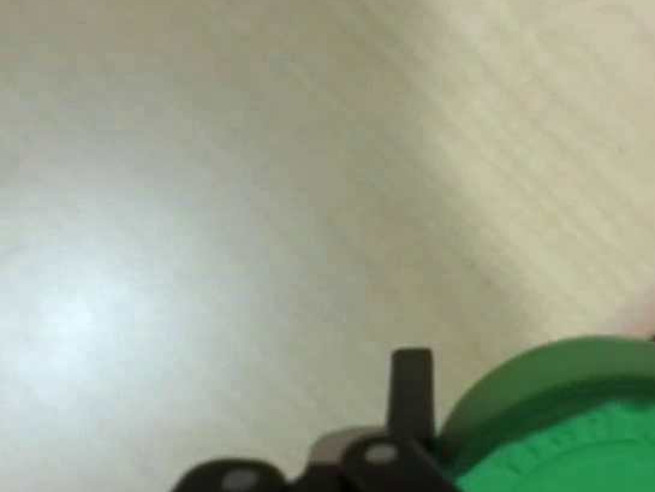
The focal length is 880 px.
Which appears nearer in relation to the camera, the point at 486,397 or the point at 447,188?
the point at 486,397

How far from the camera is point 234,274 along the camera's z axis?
1.117ft

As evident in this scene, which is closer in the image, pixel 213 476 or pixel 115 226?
pixel 213 476

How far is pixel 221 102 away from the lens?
0.322 m

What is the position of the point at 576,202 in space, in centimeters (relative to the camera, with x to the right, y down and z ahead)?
(9.1, -1.6, 31.5)

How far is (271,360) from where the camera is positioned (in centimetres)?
34.9

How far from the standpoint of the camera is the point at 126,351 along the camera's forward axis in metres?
0.356

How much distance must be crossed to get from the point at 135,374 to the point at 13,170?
88 mm

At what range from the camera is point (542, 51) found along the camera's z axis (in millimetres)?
302

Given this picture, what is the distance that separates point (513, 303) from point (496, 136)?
0.211ft

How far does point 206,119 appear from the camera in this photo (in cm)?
32.4

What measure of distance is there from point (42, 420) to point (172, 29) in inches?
6.51

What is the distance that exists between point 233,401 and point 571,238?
148mm

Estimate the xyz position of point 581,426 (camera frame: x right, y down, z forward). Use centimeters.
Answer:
(4.1, 2.9, 13.7)

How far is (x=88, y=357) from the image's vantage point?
359 mm

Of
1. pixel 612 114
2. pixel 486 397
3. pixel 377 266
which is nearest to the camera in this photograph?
pixel 486 397

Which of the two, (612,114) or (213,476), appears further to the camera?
(612,114)

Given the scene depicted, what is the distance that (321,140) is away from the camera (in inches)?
12.64

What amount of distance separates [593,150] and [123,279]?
0.594ft

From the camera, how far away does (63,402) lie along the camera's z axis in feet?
1.202

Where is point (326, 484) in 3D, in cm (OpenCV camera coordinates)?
(0.0, 3.3, 12.2)

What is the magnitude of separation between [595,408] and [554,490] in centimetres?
1.6

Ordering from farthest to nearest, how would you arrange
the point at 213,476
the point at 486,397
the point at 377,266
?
1. the point at 377,266
2. the point at 486,397
3. the point at 213,476
